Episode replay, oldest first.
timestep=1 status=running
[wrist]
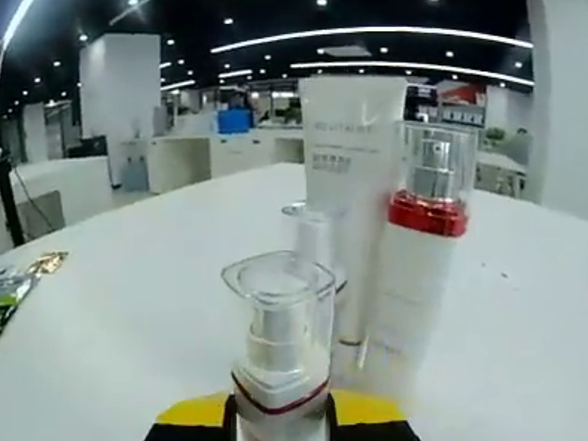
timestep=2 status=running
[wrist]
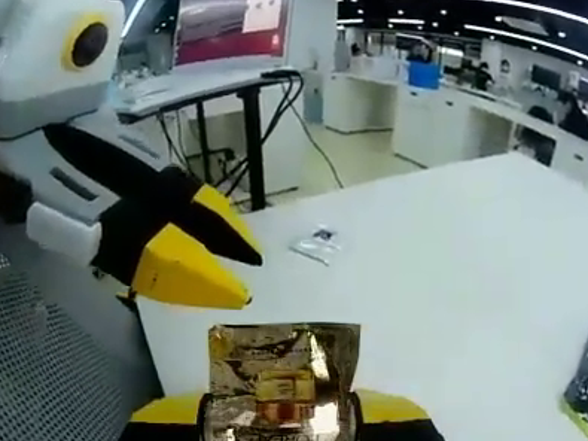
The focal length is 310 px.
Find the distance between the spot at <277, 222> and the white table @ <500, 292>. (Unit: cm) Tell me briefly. approx 28.8 centimetres
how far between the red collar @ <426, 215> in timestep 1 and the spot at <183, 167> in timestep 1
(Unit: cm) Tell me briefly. They're about 394.4 centimetres apart.
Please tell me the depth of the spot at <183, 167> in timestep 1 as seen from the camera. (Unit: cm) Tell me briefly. Depth: 374.4 centimetres.
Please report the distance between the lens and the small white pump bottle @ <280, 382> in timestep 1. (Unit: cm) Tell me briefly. Approximately 8.8 centimetres.
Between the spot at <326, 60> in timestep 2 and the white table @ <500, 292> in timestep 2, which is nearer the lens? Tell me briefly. The white table @ <500, 292> in timestep 2 is closer to the camera.
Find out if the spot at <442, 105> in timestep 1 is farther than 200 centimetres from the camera yes
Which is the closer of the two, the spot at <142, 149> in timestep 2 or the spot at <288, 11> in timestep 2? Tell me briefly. The spot at <142, 149> in timestep 2 is nearer.
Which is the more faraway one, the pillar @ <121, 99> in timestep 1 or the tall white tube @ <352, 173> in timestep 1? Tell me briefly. Looks like the pillar.
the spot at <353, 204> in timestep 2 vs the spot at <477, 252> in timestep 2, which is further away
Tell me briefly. It would be the spot at <353, 204> in timestep 2.
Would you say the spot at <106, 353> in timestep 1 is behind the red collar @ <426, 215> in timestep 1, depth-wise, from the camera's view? yes
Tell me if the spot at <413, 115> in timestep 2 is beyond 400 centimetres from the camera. no
